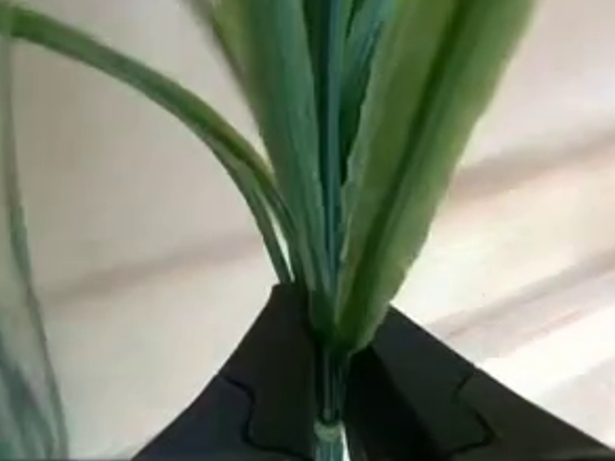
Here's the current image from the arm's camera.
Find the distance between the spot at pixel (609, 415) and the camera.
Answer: Looks like 29.9 cm.
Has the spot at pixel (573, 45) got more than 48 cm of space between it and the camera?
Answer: No
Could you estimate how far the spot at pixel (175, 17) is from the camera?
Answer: Close to 15.2 cm.
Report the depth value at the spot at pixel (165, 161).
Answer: I'd say 16.0 cm.
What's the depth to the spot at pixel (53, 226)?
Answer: Depth: 14.9 cm.
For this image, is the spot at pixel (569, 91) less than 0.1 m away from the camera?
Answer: No
